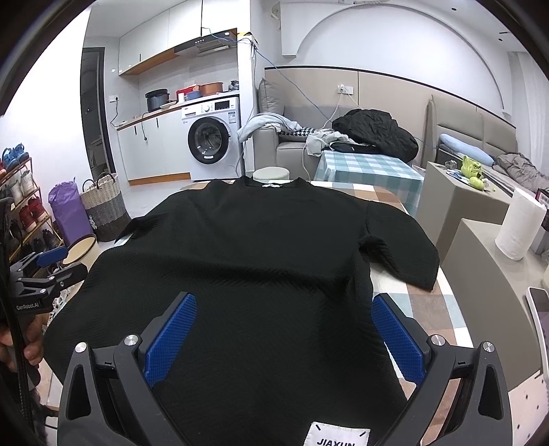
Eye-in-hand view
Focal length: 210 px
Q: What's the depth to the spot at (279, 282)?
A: 0.295 meters
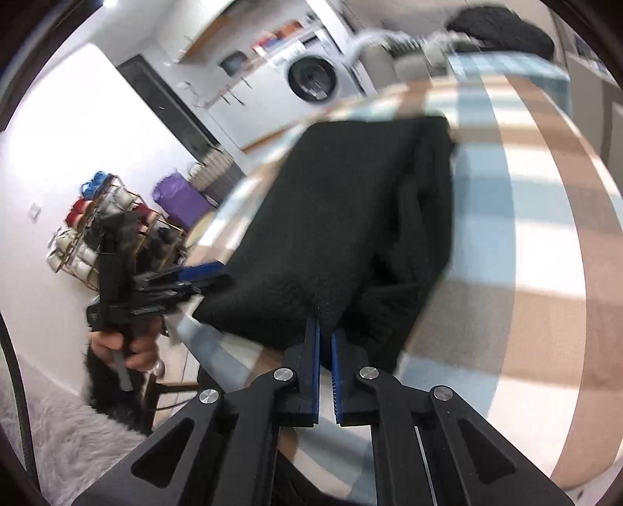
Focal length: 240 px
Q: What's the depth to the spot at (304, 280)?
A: 0.160 meters
